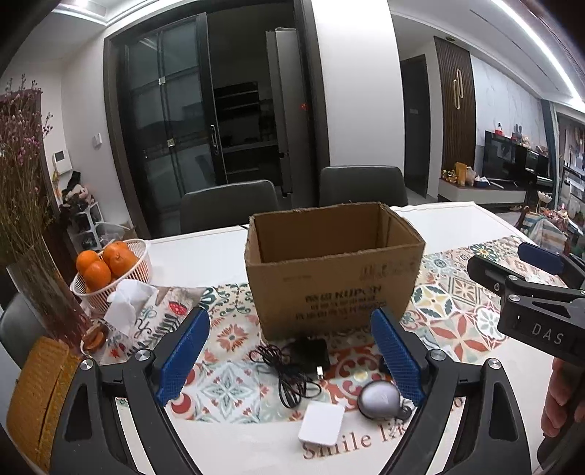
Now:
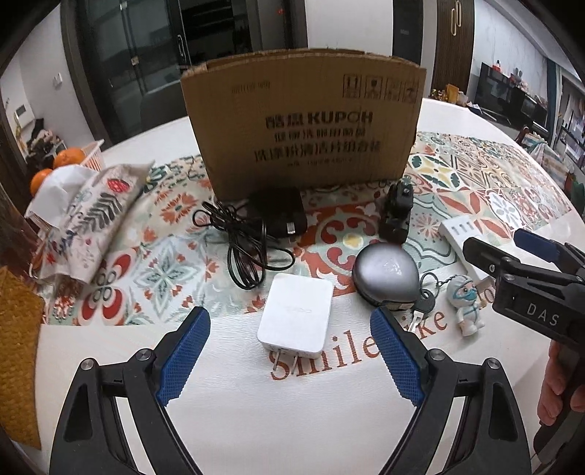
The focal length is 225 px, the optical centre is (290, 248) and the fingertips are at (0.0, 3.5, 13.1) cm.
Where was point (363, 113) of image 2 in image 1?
[374, 287]
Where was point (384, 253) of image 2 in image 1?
[379, 389]
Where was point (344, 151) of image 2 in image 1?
[359, 310]
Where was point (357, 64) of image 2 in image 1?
[372, 257]
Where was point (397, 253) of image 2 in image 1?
[387, 388]
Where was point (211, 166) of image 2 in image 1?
[263, 320]
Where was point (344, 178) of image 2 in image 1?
[358, 324]
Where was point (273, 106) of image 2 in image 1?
[312, 289]
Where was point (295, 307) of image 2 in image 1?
[321, 420]
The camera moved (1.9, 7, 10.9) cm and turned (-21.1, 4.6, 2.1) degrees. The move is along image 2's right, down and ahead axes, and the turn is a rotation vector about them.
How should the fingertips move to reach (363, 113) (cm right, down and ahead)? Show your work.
Same point in image 1: (374, 287)
Lens distortion: too large to triangulate
Estimated depth ≈ 17.7 cm
Right of the camera ≈ 7.0 cm
Down from the camera ≈ -12.7 cm
From the fingertips = (right, down, depth) - fingertips = (7.0, -12.7, 17.7) - (0.0, 3.5, 13.1) = (7.0, -16.2, 4.6) cm
Between the fingers? no
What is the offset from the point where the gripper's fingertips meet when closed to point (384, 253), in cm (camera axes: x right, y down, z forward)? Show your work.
Same point in image 1: (379, 389)
Lens distortion: too large to triangulate
Estimated depth ≈ 16.1 cm
Right of the camera ≈ 7.2 cm
Down from the camera ≈ 0.4 cm
From the fingertips = (right, down, depth) - fingertips = (7.2, 0.4, 16.1) - (0.0, 3.5, 13.1) = (7.2, -3.1, 3.0) cm
Between the fingers? no
